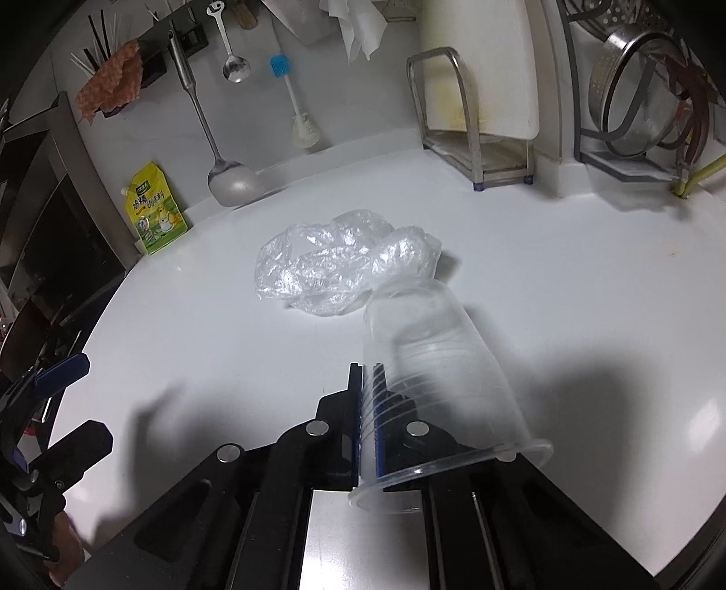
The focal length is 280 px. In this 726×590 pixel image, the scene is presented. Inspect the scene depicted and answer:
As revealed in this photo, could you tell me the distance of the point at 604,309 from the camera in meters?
0.137

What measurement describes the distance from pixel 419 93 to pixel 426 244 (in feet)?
1.177

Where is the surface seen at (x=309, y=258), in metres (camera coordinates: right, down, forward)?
(-0.039, -0.037, 0.193)

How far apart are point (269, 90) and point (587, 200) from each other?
0.491 m

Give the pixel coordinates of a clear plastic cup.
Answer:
(436, 363)

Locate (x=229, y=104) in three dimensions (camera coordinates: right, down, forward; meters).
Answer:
(-0.232, -0.353, 0.339)

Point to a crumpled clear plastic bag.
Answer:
(340, 272)

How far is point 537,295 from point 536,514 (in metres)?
0.151

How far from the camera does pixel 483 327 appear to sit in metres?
0.159

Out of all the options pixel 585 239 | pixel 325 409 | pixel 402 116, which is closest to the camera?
pixel 325 409

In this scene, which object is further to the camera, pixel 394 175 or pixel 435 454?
pixel 394 175

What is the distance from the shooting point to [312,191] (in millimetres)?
395

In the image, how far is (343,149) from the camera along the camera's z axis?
434 mm

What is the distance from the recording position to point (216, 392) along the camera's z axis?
0.175 metres

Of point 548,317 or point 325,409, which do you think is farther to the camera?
point 548,317

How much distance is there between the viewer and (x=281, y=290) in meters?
0.200

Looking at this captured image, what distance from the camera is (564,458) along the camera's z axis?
93 mm

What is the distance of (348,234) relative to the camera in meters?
0.192

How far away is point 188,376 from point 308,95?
445 millimetres
